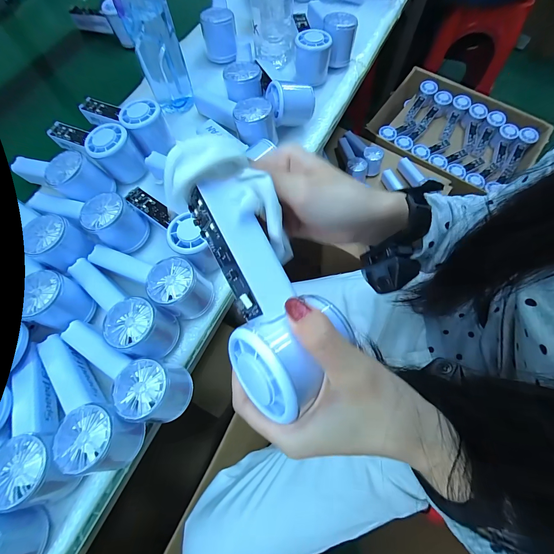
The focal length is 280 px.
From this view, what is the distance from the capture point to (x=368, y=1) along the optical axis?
0.569 m

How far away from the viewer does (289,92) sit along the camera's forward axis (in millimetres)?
403

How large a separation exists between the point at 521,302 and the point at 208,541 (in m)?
0.477

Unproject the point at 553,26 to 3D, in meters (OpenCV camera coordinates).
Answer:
(1.305, -1.184, 1.340)

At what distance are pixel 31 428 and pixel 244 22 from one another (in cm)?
71.9

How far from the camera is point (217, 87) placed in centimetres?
44.3

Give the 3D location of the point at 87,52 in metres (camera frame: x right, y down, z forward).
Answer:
(-0.401, -0.477, 0.602)

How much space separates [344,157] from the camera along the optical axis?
870 mm

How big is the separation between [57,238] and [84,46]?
1.744 ft

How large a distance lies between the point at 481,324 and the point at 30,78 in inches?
40.10

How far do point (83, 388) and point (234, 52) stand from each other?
55.4cm

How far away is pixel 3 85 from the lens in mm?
663

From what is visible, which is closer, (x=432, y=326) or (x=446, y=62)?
(x=432, y=326)

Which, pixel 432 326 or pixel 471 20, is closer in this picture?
pixel 432 326

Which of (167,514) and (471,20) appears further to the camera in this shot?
(471,20)

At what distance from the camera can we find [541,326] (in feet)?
0.601

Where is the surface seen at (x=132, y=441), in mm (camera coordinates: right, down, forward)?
(-147, 167, 289)

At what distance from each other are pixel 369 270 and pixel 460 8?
1.494m

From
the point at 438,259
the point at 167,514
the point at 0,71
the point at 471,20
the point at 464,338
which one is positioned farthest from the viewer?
the point at 471,20

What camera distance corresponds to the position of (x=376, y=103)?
1.368 meters

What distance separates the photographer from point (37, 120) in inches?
28.86

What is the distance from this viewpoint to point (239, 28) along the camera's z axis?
0.544 meters

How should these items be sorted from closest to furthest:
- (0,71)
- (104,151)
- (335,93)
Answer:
(104,151), (335,93), (0,71)
